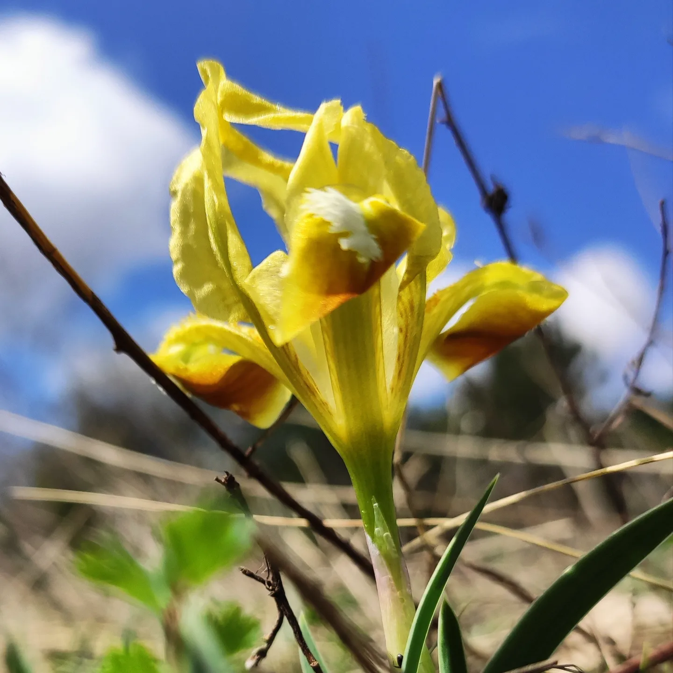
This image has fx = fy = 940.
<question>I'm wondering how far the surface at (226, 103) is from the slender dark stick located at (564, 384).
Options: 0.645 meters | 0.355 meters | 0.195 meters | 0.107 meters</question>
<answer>0.107 meters</answer>
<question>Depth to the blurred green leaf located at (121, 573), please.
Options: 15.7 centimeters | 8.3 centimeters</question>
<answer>8.3 centimeters</answer>
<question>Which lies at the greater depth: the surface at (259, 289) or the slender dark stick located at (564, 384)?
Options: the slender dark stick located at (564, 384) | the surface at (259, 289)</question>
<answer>the slender dark stick located at (564, 384)</answer>
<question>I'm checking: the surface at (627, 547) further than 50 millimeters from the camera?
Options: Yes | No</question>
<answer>Yes</answer>
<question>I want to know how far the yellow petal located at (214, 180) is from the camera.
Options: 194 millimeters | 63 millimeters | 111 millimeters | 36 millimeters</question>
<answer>111 millimeters</answer>
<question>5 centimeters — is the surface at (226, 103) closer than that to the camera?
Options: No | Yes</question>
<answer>No</answer>
